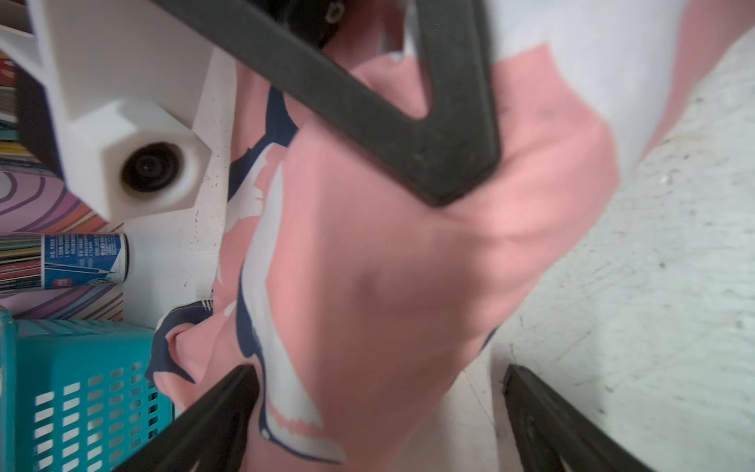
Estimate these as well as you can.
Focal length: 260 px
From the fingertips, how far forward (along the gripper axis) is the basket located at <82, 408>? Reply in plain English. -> Only counting the approach direction, the basket located at <82, 408> is forward of the fingertip plane by 66 mm.
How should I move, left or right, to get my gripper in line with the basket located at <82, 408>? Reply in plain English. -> Relative to the gripper, the basket located at <82, 408> is on the left.
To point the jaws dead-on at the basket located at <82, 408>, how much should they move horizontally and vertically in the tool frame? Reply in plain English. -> Aligning the claw with the basket located at <82, 408> in the gripper's own frame takes 236 mm left and 125 mm down.
